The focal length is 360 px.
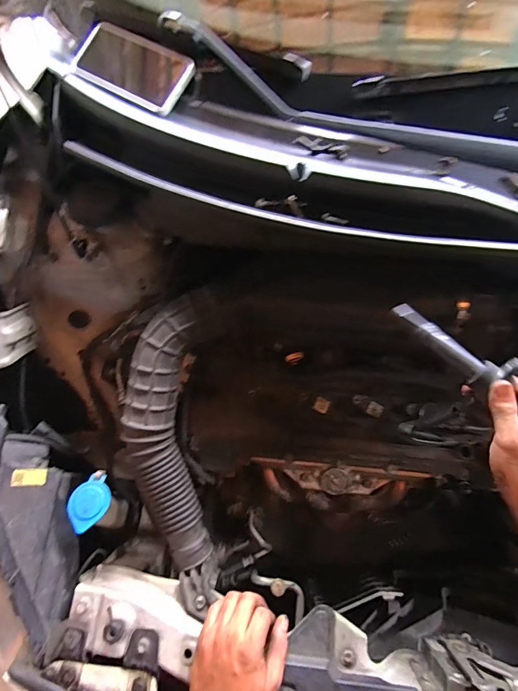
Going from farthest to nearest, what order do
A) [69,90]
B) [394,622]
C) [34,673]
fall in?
[394,622] > [69,90] > [34,673]

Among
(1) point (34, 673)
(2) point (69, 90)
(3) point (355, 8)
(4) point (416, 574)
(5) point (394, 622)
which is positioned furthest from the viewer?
(3) point (355, 8)

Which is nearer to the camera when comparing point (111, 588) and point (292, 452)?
point (111, 588)

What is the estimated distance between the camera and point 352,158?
1.510 ft

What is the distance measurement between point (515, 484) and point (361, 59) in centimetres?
131.8

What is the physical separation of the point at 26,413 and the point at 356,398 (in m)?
0.568

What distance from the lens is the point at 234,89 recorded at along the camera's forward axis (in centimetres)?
50.4

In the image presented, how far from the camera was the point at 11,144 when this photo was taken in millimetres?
622

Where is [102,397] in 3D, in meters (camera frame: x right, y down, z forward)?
(-0.287, 0.095, 0.662)

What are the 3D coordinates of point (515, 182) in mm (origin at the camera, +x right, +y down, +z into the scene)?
(319, -203, 451)

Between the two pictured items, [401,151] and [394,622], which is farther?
[394,622]

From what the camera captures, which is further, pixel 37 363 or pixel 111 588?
pixel 37 363

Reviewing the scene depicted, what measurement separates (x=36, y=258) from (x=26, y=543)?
41.9cm

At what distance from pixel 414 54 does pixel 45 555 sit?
1519 millimetres

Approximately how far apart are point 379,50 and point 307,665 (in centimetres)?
151.8

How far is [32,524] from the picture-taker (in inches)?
18.37

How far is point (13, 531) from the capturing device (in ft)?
1.475

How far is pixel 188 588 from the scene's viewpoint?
0.474 meters

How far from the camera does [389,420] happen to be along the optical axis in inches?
21.45

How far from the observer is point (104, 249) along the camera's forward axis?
1.928ft

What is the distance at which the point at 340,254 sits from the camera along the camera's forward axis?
0.507 meters

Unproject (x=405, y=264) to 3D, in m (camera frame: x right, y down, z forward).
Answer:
(0.201, -0.111, 0.497)

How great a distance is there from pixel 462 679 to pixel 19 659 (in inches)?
20.18
